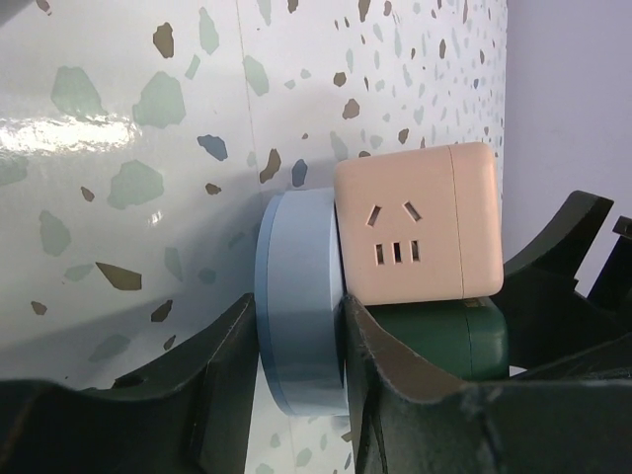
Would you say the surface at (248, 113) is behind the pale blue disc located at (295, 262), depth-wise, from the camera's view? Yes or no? Yes
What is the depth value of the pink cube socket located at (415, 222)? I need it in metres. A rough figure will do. 0.14 metres
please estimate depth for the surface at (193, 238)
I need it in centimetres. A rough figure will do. 16 centimetres
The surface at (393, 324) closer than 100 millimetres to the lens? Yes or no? No
